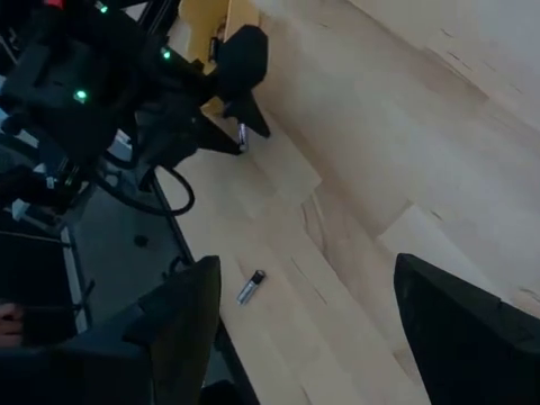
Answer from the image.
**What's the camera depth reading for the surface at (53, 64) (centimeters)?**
25.4 centimeters

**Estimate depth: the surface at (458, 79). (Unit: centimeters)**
28.8 centimeters

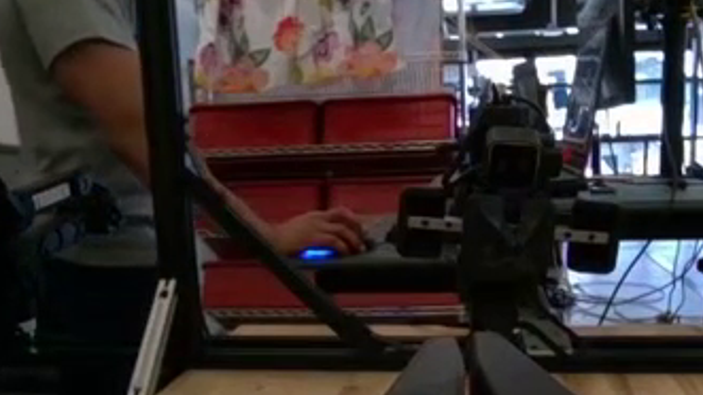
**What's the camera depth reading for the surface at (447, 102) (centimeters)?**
266.9 centimeters

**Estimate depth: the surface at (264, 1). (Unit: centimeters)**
265.1 centimeters

